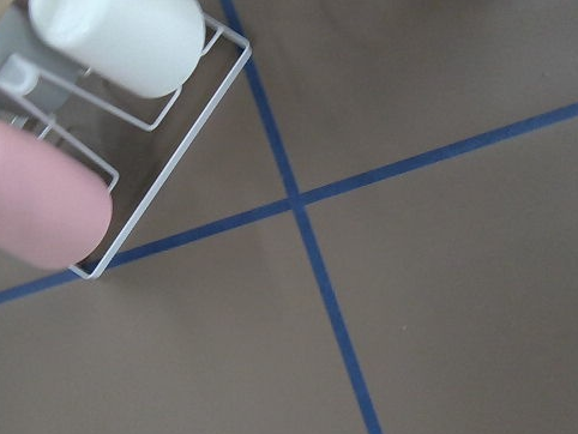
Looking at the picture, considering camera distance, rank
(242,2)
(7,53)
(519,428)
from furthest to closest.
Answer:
1. (242,2)
2. (519,428)
3. (7,53)

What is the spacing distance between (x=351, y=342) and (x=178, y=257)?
0.482 ft

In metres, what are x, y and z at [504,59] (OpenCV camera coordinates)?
(0.160, -0.118, 0.431)

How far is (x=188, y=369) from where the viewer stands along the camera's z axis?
1.370 feet

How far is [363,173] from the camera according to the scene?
1.403 feet

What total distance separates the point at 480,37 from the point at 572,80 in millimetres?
74

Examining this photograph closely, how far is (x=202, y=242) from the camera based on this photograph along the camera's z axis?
43.0cm

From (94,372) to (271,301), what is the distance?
14.9cm

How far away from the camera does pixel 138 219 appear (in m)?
0.436

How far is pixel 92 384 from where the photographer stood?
16.59 inches

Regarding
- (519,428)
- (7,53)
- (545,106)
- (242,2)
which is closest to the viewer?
(7,53)

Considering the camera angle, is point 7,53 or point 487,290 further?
point 487,290

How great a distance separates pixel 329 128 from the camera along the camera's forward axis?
43.4 centimetres

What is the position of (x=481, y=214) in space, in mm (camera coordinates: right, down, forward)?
(140, -2, 417)

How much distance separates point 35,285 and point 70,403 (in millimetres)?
97

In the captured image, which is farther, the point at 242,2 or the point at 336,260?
the point at 242,2

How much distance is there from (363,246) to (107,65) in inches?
8.64

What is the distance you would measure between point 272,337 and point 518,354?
0.175m

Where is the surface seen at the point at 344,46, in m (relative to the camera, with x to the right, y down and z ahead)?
(0.043, -0.133, 0.441)

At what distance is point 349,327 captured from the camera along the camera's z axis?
0.414 m

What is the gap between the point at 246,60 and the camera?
444mm

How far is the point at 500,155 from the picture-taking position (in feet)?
1.385
